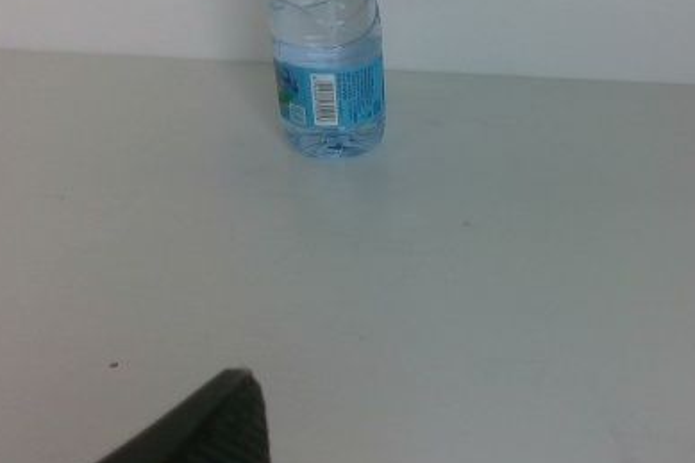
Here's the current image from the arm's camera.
To center the bottle on the gripper's axis, what sideways and vertical motion is required in meters? -> Translate 0.094 m left and 0.023 m up.
Teleop check — nudging the hand 0.5 m forward, would it still be short of the bottle? Write 1 for yes and 0 for no. -> 0
